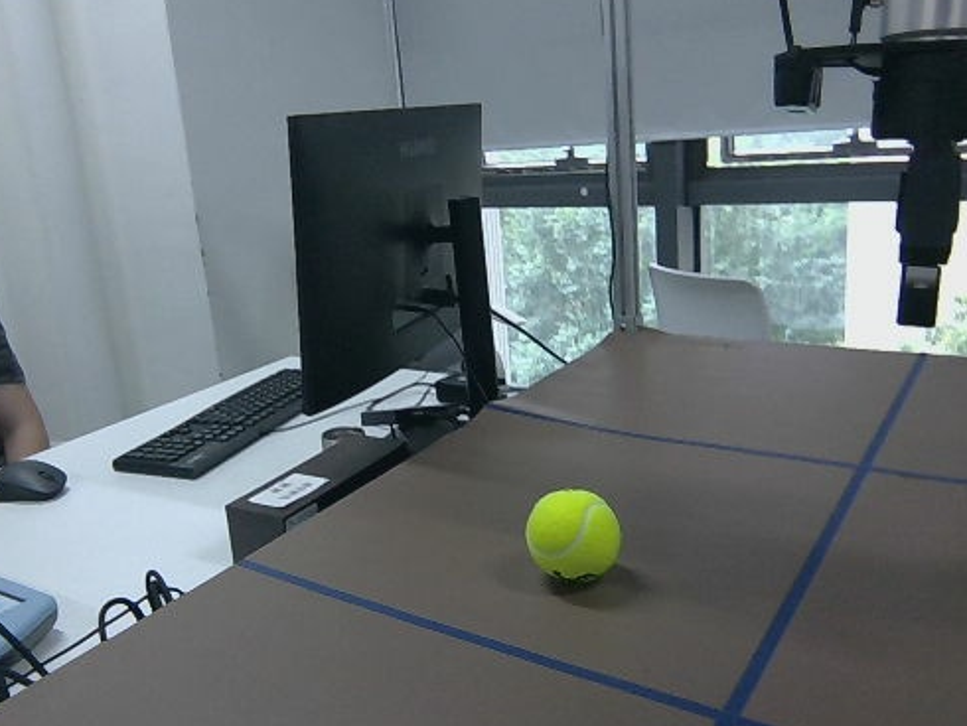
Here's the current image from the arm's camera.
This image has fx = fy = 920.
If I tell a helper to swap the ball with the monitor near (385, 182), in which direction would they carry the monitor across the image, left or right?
right
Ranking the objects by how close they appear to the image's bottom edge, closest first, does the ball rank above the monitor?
yes
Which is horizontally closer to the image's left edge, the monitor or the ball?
the monitor
